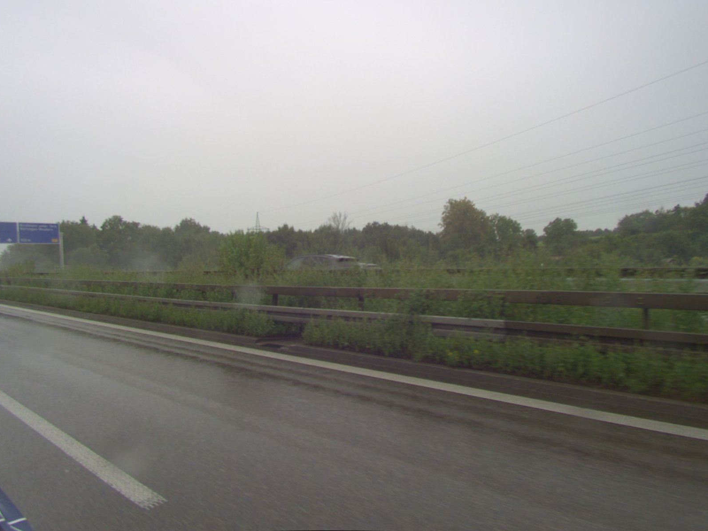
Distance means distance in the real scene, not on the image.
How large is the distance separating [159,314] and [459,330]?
8.49 meters

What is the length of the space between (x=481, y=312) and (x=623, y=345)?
72.1 inches

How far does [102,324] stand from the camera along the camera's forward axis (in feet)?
40.1

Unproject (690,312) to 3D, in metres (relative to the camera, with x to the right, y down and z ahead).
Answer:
(4.36, 0.59, 5.97)

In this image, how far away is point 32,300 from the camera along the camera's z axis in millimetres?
19118

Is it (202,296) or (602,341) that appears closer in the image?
(602,341)

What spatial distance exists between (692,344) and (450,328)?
9.38 feet

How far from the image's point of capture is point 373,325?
7.55 m

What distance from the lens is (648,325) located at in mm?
5982

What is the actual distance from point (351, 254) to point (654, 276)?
19.5 ft

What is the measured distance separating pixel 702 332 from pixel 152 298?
40.5 ft

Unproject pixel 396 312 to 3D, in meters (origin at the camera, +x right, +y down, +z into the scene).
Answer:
(0.72, 0.77, 7.58)

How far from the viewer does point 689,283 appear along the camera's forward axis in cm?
598

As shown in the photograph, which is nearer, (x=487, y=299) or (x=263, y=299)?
(x=487, y=299)

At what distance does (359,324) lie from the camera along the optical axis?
778 cm

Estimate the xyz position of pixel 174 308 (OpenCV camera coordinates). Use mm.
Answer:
(-4780, 1104, 11519)

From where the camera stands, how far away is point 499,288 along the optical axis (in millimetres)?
7418

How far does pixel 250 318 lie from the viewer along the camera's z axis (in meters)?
9.40

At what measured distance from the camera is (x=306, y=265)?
10.9 metres

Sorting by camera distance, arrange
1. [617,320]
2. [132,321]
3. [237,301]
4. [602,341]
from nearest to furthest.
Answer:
[602,341] → [617,320] → [237,301] → [132,321]

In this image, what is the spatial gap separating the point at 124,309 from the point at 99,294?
3024 millimetres

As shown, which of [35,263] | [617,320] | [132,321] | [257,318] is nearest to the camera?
[617,320]

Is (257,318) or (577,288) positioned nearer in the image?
(577,288)
